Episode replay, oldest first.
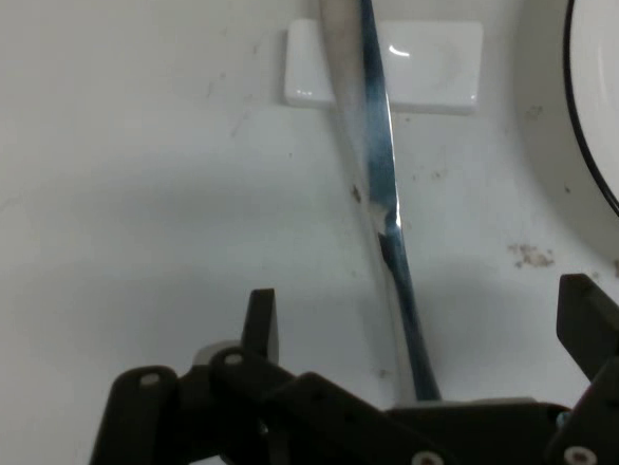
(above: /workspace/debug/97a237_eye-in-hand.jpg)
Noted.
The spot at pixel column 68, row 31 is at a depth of 27.9 cm.
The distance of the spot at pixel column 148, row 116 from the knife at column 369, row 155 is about 9.7 cm.
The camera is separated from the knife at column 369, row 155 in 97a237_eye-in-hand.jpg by 25.0 cm.
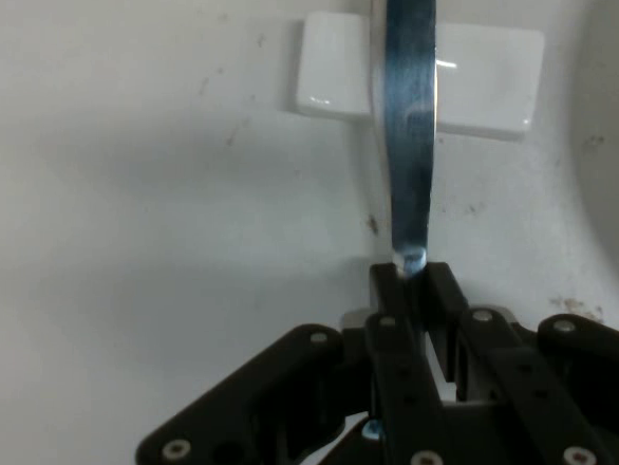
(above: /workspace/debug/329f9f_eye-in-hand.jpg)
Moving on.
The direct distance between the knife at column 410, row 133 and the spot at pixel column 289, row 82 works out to 5.3 cm.
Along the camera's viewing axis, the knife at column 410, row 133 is 18.7 cm out.
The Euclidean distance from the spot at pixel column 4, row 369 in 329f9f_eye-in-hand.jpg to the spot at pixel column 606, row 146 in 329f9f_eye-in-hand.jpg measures 22.7 cm.
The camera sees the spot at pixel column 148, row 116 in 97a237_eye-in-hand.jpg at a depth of 27.4 cm.
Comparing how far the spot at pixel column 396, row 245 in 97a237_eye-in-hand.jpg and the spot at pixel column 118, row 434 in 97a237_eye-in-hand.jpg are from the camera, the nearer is the spot at pixel column 118, row 434 in 97a237_eye-in-hand.jpg.
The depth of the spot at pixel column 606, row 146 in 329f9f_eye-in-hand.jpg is 20.7 cm.
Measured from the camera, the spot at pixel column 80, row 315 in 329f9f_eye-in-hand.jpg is 23.6 cm away.
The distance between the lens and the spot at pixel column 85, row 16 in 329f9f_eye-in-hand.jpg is 22.8 cm.
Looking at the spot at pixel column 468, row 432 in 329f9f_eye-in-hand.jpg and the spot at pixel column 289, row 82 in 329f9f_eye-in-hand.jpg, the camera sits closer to the spot at pixel column 468, row 432 in 329f9f_eye-in-hand.jpg.
